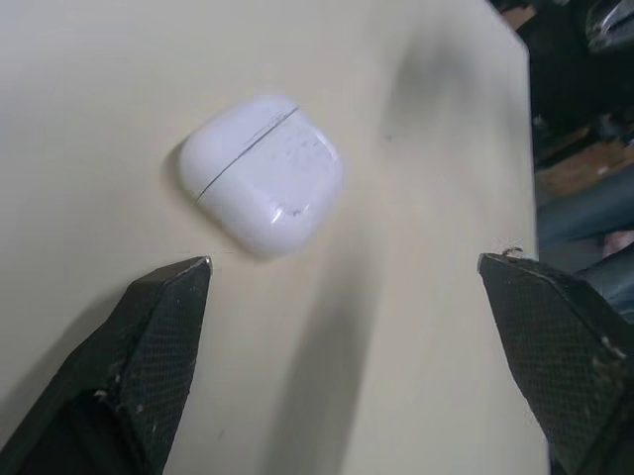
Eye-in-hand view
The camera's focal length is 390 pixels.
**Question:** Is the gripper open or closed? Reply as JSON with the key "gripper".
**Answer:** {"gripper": "open"}

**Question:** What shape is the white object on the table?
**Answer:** A rounded rectangle

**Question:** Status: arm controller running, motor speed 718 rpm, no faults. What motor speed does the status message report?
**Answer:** 718 rpm

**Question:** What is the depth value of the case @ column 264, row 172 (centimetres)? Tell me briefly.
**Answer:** Measured from the camera, the case @ column 264, row 172 is 10.4 centimetres away.

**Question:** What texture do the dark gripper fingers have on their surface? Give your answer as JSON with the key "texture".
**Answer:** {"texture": "fine mesh or grid"}

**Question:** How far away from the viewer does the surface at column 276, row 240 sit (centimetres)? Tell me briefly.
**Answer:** From the viewpoint of this photo, the surface at column 276, row 240 is 10.4 centimetres away.

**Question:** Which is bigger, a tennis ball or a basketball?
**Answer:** A basketball

